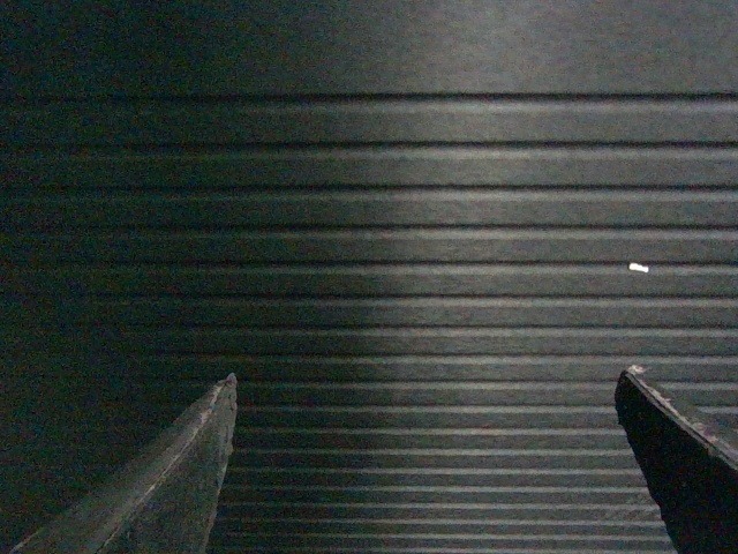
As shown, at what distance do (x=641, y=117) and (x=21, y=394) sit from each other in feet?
1.44

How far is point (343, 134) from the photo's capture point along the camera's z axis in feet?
0.79

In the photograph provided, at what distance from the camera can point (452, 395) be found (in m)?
0.34

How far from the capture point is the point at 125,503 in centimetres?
6.7

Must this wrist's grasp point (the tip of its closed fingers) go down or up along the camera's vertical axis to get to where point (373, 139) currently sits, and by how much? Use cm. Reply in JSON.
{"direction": "up", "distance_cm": 10.0}

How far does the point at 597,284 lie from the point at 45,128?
32.4cm

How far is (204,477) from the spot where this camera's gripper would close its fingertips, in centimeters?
4.6

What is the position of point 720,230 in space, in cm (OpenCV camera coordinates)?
(19.9, -3.3, 26.9)

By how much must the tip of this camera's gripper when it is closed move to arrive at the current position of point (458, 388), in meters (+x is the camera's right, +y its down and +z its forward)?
(0.048, 0.050, 0.233)

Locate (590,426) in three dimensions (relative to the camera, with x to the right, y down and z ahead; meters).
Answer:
(0.161, 0.106, 0.350)

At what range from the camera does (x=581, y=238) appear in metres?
0.27

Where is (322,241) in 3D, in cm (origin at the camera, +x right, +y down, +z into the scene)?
(-3.3, -2.7, 27.5)

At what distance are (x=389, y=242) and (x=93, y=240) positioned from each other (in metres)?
0.18

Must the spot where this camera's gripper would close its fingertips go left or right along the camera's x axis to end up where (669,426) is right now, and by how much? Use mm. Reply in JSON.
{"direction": "right", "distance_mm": 41}

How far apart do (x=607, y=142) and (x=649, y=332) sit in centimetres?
13.6

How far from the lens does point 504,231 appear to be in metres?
0.27

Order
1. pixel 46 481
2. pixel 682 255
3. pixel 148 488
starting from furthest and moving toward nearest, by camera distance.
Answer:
pixel 46 481
pixel 682 255
pixel 148 488

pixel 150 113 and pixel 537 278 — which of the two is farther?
pixel 537 278

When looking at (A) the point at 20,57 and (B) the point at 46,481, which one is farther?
(B) the point at 46,481

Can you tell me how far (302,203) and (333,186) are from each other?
20 millimetres

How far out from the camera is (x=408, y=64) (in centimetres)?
22.3

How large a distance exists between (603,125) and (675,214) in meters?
0.07

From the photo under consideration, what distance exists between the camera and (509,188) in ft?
0.85

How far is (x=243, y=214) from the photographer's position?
0.27 meters

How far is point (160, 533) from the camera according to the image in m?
0.07

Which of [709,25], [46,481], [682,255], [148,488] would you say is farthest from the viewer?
[46,481]
